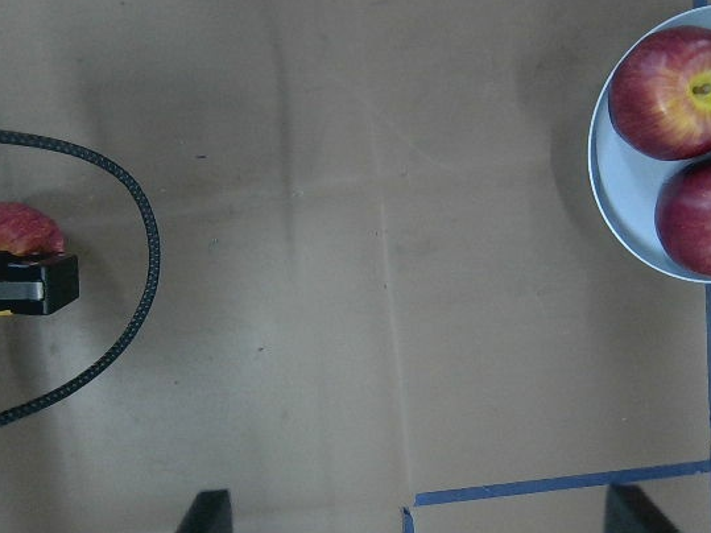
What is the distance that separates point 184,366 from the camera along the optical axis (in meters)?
0.44

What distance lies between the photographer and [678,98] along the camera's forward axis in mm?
349

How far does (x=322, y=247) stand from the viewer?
16.95 inches

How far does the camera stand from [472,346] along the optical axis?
1.439 feet

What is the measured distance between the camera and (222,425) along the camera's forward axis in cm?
44.5

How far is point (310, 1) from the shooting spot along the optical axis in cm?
41.3

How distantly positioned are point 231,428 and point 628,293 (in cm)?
30.2

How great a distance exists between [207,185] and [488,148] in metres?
0.20

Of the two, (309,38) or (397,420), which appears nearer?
(309,38)

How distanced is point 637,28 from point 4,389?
0.51m

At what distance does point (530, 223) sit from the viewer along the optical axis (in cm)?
42.8

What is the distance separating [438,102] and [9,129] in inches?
11.48

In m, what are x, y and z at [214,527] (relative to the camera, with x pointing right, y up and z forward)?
(-0.030, -0.056, 0.130)

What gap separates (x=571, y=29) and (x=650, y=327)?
216 mm

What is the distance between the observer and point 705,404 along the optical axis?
443 mm

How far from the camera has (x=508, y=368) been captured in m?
0.44

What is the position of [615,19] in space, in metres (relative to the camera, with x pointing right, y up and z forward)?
(0.175, 0.167, 0.413)

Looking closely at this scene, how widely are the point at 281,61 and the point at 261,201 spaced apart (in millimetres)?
95

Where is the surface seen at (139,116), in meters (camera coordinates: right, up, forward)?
(-0.147, 0.101, 0.421)

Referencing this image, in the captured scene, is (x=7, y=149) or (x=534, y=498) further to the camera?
(x=534, y=498)

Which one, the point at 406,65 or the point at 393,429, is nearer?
the point at 406,65
